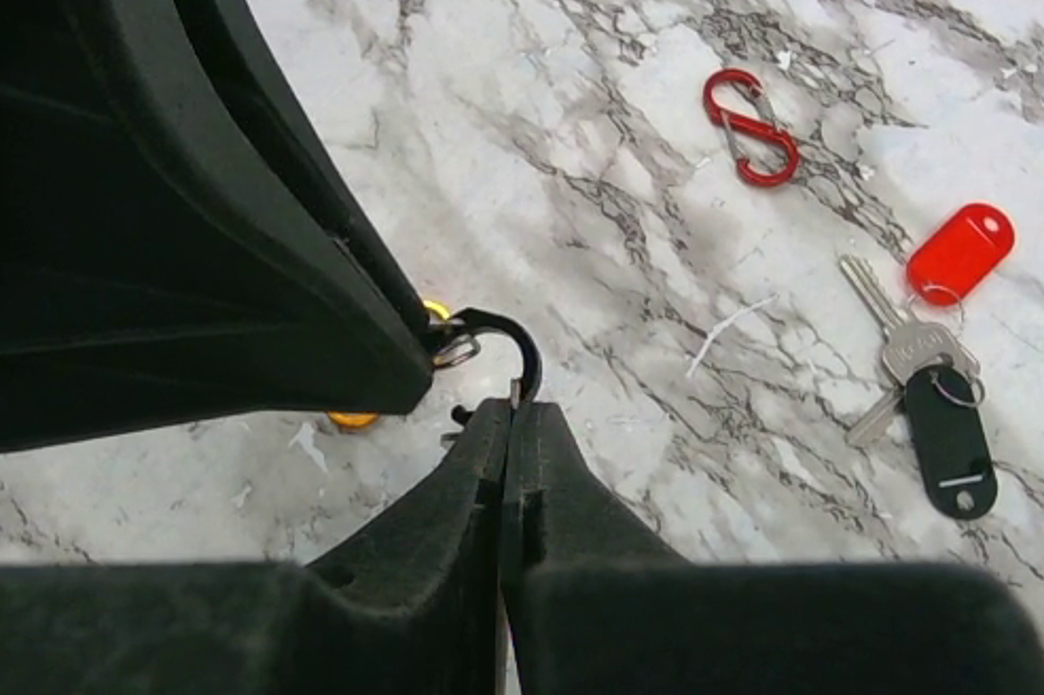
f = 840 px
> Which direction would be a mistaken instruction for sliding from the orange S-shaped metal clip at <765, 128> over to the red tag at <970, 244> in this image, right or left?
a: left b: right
a
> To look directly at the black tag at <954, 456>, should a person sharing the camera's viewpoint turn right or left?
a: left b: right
b
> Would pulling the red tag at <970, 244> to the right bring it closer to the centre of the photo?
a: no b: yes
a
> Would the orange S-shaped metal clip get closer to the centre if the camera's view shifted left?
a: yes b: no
b
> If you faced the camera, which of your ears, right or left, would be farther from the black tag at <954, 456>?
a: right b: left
a
